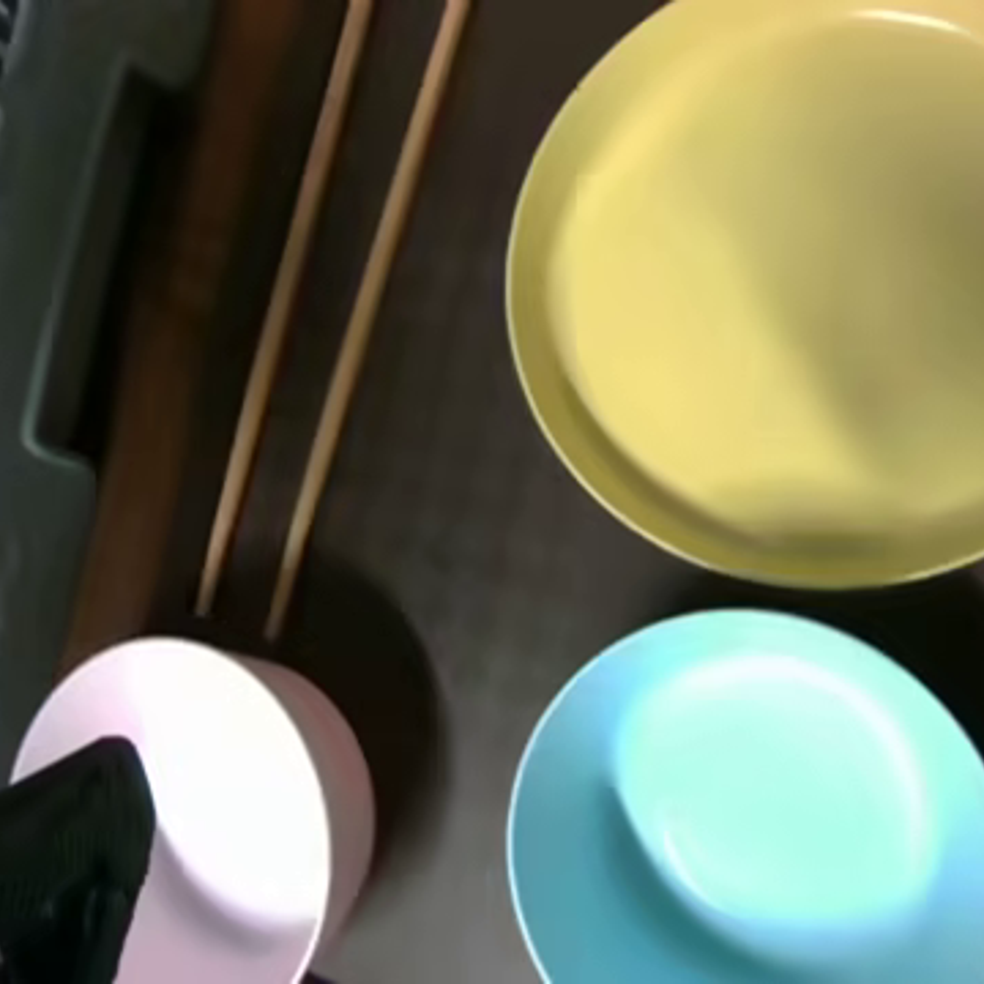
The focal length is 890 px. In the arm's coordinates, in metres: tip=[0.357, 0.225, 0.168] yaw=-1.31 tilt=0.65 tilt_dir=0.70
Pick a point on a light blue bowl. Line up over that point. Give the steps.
Light blue bowl: pixel (766, 804)
Where the gripper would land: (752, 694)
Error right in the image ≈ 0.003 m
Error up in the image ≈ -0.032 m
Image right, in the arm's axes = (cos(yaw), sin(yaw)) = (cos(-1.31), sin(-1.31)) = (0.258, -0.966)
Image up, in the arm's axes = (-sin(yaw), cos(yaw)) = (0.966, 0.258)
Move = error right × image right + error up × image up = 0.003 × (0.258, -0.966) + (-0.032) × (0.966, 0.258) = (-0.030, -0.011) m
New position = tip + move = (0.357, 0.225) + (-0.030, -0.011) = (0.327, 0.214) m
Distance to move = √((-0.030)² + (-0.011)²) = 0.032 m
Already lined up (within 0.02 m)? 0.032 ≥ 0.02, so no
